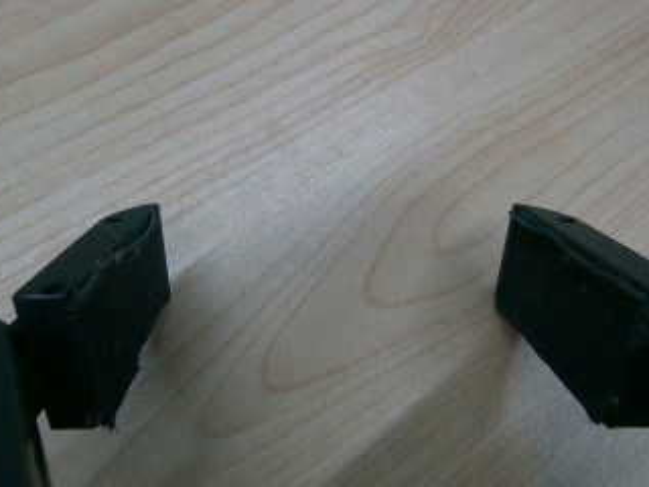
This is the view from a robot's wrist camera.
Input: Which would the camera see as farther away: the surface at <319, 112> or the surface at <159, 242>? Tell me briefly.
Output: The more distant is the surface at <319, 112>.
Input: What depth would a depth sensor at the camera report for the surface at <473, 345>? Roughly is fine. Tell me briefly.
Output: 10 centimetres from the camera.
Input: How far from the camera would you say the surface at <453, 82> is? Roughly is fine. Tell me briefly.
Output: 13 centimetres or so.
Input: How far does the camera sit from the surface at <544, 232>? Roughly is fine. Tell me briefly.
Output: Maybe 8 centimetres.
Input: Compared with the surface at <96, 297>, is the surface at <270, 102> farther from the camera?
Output: yes
Input: Kindly provide the distance between the surface at <96, 297> and the surface at <473, 345>. Roughly is fine. Tell me briefly.
Output: ~8 centimetres
Input: dist the surface at <270, 102> to the surface at <159, 242>? Roughly is fine. Tell me briefly.
Output: I get 6 centimetres.
